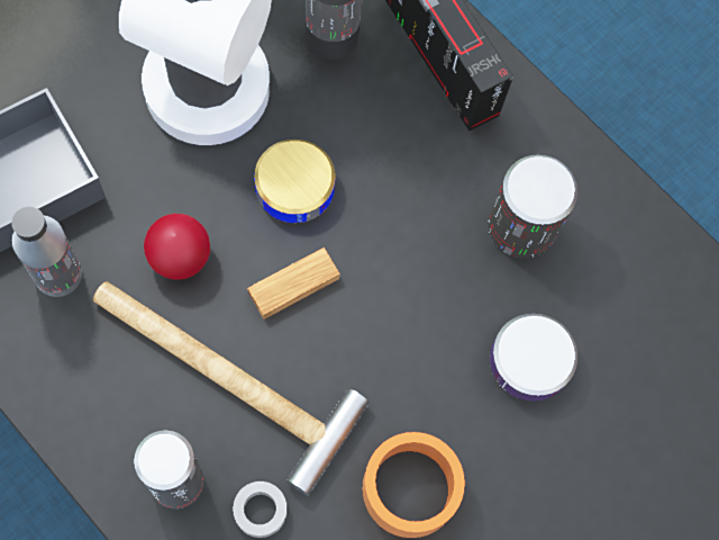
### What's the range from the camera to the can at pixel (534, 357) (centimeters)? Digits only.
124

### How much distance separates the camera from pixel (256, 37) (centimeters)? Digits only.
123

### What's the camera's distance to pixel (319, 452) (centimeters)? Digits only.
121

### Taking pixel (645, 289) as the reference, how far behind it is pixel (38, 469) in depth (centimeters)? Digits only.
63

### Does pixel (510, 25) appear deeper in the image than pixel (8, 219)? Yes or no?
yes

### Measure the can at pixel (534, 357) to pixel (645, 289), straight line. (in centimeters) Digits only.
16

